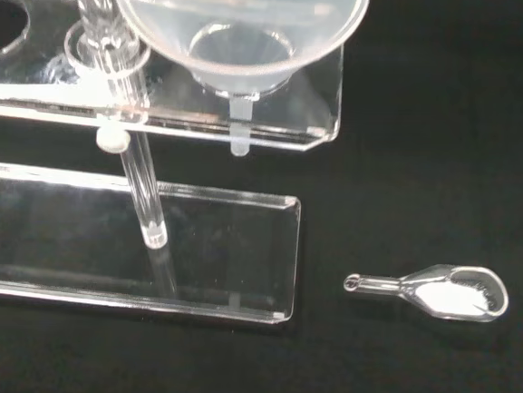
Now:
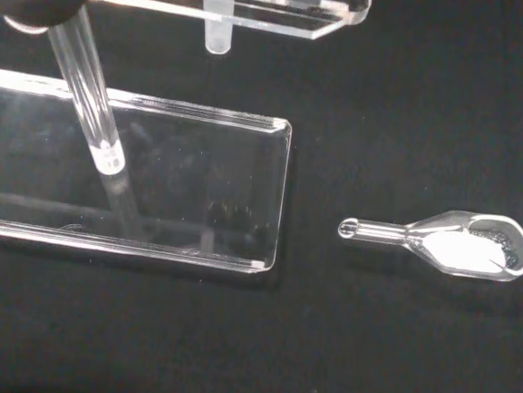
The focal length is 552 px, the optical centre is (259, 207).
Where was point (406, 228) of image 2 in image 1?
[399, 280]
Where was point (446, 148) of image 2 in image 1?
[430, 213]
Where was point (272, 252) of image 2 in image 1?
[290, 305]
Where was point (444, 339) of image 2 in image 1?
[439, 373]
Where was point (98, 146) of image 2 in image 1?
[147, 226]
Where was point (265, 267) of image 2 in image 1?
[284, 317]
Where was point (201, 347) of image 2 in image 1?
[235, 386]
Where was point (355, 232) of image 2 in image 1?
[358, 286]
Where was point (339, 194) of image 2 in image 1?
[343, 255]
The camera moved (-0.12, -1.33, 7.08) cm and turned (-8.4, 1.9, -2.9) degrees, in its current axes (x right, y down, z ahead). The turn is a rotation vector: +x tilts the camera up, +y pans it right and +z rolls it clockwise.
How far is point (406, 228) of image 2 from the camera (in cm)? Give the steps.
Match in image 1: (399, 280)
Lens distortion: small
With the camera's turn undone = (399, 280) rotated by (8.4, -1.9, 2.9) degrees = (377, 205)
Parallax in x = 377 - 406 = -29 px
Pixels from centre = 377 - 259 = 118 px
Depth = (focal length × move right - pixels from centre × move ahead) / parallax = (552 × (-0.12) - 118 × 7.08) / (-29) = (-66.24 - 835.44) / (-29) = -901.68 / (-29) = 31.1 cm
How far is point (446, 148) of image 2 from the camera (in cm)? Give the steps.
Match in image 1: (430, 213)
Lens distortion: small
With the camera's turn undone = (430, 213) rotated by (8.4, -1.9, 2.9) degrees = (413, 140)
Parallax in x = 413 - 446 = -33 px
Pixels from centre = 413 - 259 = 154 px
Depth = (focal length × move right - pixels from centre × move ahead) / parallax = (552 × (-0.12) - 154 × 7.08) / (-33) = (-66.24 - 1090.32) / (-33) = -1156.56 / (-33) = 35.0 cm
